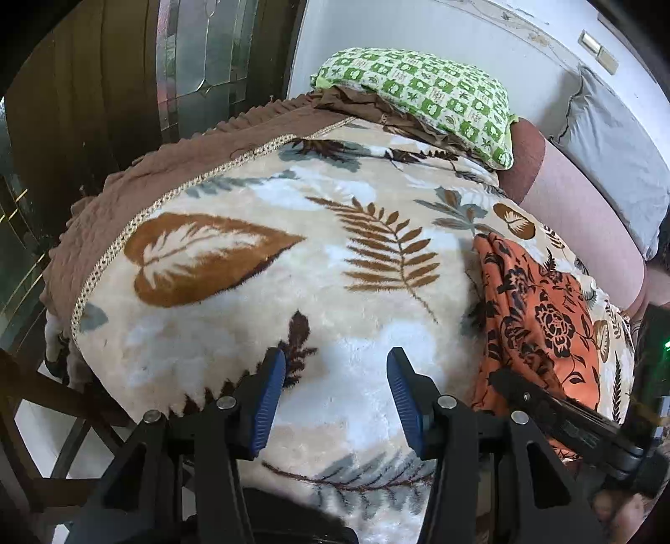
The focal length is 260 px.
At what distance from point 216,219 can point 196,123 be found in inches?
26.78

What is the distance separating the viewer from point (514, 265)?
23.9 centimetres

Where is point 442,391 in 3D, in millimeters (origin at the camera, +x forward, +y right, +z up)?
(186, 89, -85)

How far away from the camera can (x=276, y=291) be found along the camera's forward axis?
0.207 meters

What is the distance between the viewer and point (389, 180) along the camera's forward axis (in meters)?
0.360

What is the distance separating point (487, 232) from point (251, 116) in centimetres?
45.4

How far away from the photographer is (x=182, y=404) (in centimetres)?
15.0

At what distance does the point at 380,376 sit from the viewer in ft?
0.603

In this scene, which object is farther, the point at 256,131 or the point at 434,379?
the point at 256,131

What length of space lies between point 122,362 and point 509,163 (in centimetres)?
74.7

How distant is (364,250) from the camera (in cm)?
25.7

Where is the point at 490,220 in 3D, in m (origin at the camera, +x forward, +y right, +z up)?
(0.396, 0.287, 0.124)

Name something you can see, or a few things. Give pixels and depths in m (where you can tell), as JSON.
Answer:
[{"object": "grey cushion", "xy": [616, 142]}, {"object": "green checked pillow", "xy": [419, 92], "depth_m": 0.428}, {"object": "brown frilled cover", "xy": [126, 184], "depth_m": 0.223}, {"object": "leaf-print blanket", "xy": [260, 260], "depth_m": 0.219}, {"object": "pink bolster", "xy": [574, 201]}, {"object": "glass-panelled wooden door", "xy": [126, 75]}]

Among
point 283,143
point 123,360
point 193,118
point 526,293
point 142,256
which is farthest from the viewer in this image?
point 193,118

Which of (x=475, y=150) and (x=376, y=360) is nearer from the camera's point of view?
(x=376, y=360)

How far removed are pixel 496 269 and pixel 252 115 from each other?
457mm

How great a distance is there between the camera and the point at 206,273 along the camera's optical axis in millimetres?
198

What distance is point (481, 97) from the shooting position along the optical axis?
404mm
